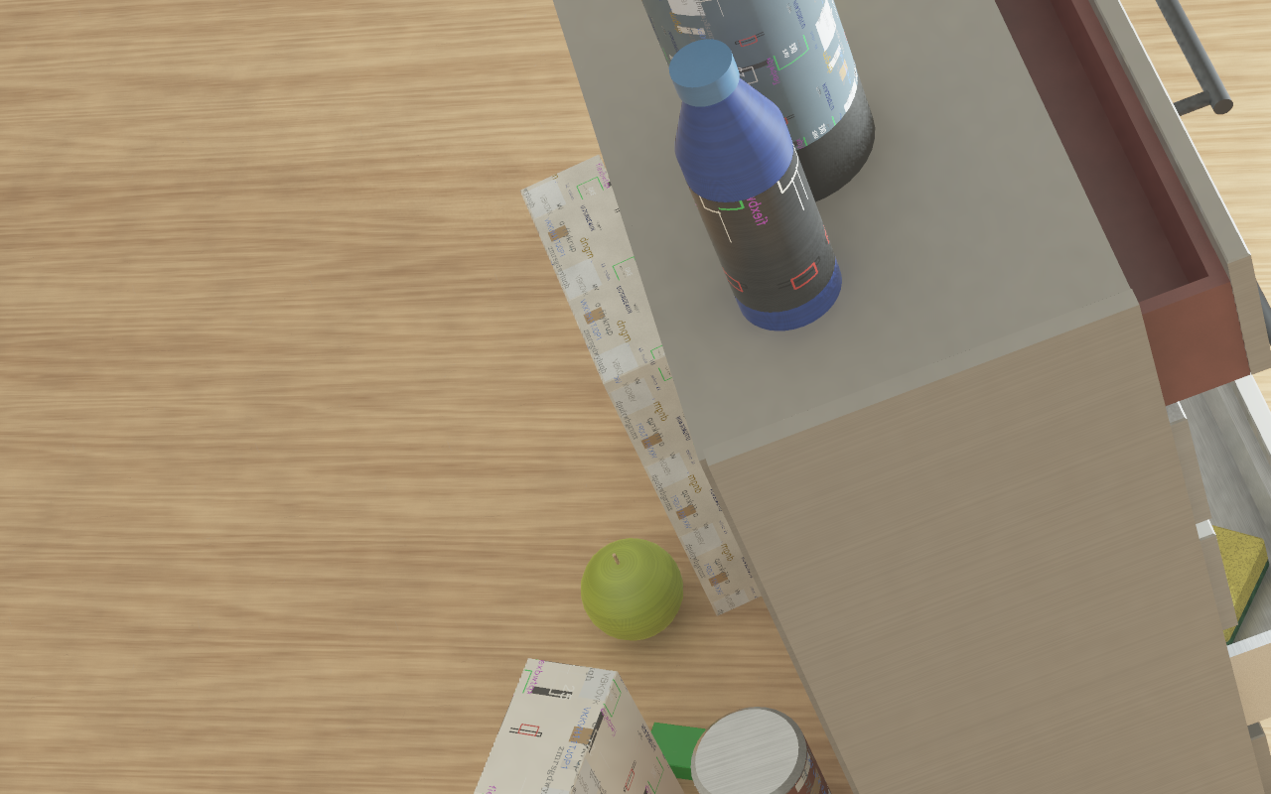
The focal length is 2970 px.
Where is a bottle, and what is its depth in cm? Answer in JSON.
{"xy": [752, 193], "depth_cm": 139.0}
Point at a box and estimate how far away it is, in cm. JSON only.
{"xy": [635, 365], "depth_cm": 184.2}
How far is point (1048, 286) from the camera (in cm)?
143.6
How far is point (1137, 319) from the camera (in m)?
1.420
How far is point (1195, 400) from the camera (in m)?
1.887
